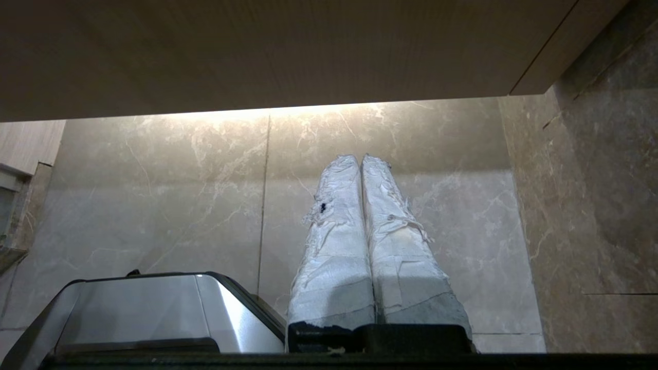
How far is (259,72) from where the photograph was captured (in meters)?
0.480

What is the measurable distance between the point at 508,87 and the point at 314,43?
32.4 cm

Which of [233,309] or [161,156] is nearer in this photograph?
[233,309]

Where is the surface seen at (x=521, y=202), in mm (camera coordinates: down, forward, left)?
(31, 642, -371)

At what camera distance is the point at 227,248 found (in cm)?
69.7

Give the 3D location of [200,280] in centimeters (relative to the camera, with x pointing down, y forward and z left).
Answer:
(13.7, 47.7, 19.1)

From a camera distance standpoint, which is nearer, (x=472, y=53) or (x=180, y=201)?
(x=472, y=53)

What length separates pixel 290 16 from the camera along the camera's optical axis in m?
0.387

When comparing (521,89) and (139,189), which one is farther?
(139,189)

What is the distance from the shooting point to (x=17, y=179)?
70.6 centimetres

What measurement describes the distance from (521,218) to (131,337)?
692 millimetres

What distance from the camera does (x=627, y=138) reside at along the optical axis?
0.407 meters

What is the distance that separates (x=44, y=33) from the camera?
1.295 ft

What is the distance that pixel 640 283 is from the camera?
39.3 centimetres

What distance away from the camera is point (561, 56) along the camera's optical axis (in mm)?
463

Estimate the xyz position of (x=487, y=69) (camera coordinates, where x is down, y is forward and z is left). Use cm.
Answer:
(-17.4, 48.4, -22.9)

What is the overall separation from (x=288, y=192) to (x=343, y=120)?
0.216 m

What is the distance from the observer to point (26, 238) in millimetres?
700

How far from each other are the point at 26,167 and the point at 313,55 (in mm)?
700

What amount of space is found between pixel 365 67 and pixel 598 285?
0.451m

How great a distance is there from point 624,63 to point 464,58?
19.0cm
